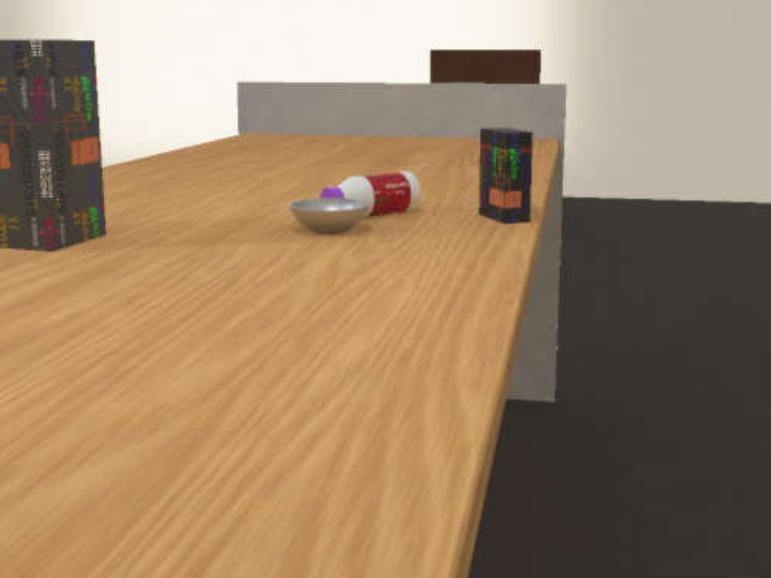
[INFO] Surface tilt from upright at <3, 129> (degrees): 0
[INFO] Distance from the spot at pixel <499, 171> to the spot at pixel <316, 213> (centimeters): 22.4
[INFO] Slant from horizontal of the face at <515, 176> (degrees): 90
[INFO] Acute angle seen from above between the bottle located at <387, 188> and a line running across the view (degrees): 38
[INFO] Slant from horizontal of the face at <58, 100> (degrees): 90
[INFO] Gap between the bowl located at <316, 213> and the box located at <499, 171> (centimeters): 15.5
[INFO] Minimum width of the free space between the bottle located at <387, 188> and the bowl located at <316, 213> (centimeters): 0.6
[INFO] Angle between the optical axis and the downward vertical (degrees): 76
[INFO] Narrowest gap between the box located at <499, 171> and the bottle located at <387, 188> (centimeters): 6.9
